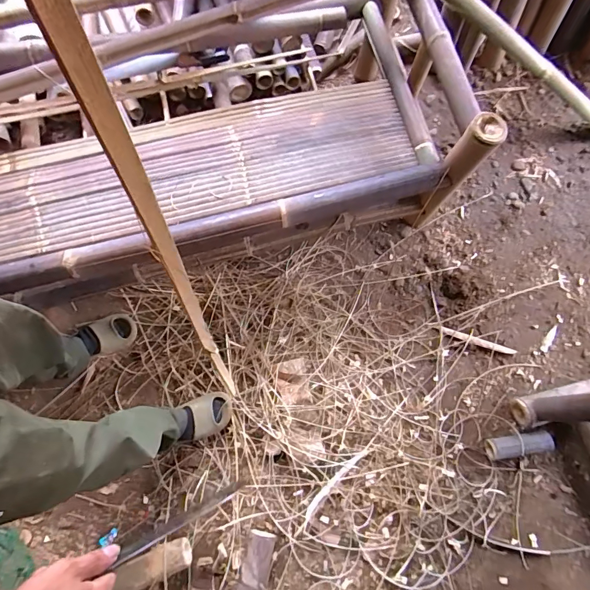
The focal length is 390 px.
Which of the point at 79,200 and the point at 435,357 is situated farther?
the point at 435,357

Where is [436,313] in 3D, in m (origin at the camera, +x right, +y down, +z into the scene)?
(0.458, 0.060, 1.248)

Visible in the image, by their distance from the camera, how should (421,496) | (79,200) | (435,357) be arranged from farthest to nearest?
(435,357)
(421,496)
(79,200)

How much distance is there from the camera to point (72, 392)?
116.8 cm

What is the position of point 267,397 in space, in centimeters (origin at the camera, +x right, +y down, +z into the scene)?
(-8.1, 30.0, 113.6)

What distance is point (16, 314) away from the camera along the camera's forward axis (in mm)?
691

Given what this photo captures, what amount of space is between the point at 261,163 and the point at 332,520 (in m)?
0.999

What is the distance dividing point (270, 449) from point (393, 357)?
465mm

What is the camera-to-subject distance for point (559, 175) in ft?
4.525

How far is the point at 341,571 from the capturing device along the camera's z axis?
104.6 cm

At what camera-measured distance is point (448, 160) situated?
0.959 m

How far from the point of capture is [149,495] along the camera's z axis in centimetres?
109.2

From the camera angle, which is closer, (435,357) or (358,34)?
(435,357)

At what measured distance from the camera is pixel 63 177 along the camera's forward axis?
983mm

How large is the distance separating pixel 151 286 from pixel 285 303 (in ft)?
1.424

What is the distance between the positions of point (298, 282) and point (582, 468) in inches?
39.16

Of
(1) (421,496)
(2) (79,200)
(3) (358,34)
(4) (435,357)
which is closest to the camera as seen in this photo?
(2) (79,200)

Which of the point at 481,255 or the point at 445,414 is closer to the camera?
the point at 445,414

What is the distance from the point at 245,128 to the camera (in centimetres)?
103.6

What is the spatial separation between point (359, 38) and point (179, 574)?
1812 mm

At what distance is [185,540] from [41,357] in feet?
1.994

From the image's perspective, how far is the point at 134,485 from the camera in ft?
3.612

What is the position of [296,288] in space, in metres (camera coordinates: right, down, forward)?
(0.006, -0.019, 1.237)
